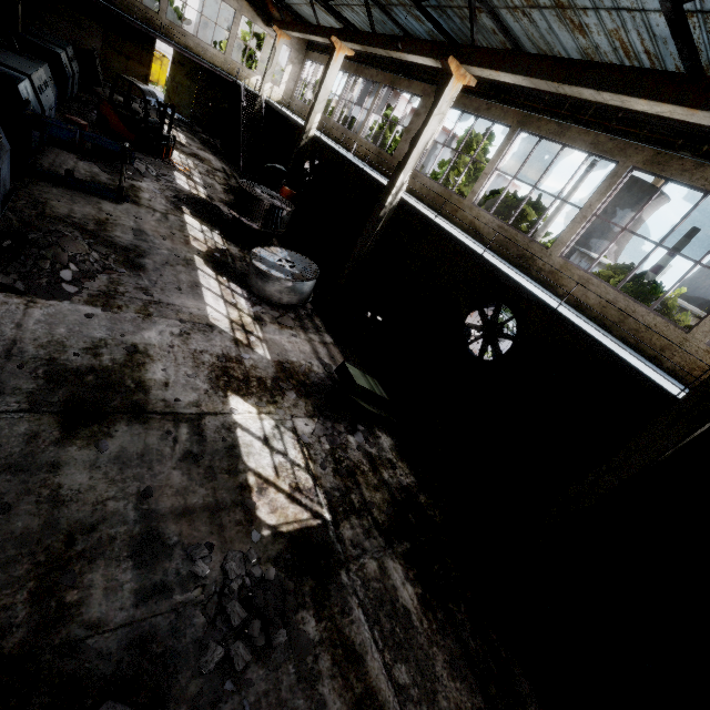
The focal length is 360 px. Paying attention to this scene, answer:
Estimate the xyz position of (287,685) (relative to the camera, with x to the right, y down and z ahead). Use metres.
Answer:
(-0.73, 3.61, 3.88)

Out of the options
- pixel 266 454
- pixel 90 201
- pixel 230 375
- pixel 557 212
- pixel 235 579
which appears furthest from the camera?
pixel 557 212

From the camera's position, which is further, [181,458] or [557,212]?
[557,212]

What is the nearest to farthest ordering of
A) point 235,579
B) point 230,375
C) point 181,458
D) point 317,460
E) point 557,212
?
1. point 235,579
2. point 181,458
3. point 317,460
4. point 230,375
5. point 557,212

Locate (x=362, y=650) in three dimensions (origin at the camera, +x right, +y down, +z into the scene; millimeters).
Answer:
(91, 3738, 4488)

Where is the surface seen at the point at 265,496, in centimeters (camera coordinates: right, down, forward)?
(-139, 220, 552)

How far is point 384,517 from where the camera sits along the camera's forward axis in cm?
631

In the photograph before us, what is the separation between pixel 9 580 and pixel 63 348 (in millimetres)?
3607

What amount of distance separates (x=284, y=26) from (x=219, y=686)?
29.8 metres

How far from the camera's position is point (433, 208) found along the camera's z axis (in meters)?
14.4

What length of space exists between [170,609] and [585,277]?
11252mm

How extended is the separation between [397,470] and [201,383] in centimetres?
431

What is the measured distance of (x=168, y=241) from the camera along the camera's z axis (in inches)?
412

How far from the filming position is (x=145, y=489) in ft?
15.5

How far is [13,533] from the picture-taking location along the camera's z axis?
378cm

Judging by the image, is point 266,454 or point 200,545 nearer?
point 200,545

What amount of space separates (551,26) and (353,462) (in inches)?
487

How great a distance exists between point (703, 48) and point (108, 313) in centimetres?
1317

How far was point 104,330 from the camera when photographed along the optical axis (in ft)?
21.7

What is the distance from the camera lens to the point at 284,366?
838 centimetres

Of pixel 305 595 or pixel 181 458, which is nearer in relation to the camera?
pixel 305 595

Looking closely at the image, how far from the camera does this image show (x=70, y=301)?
6.76 meters

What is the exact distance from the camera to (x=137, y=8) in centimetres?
2166
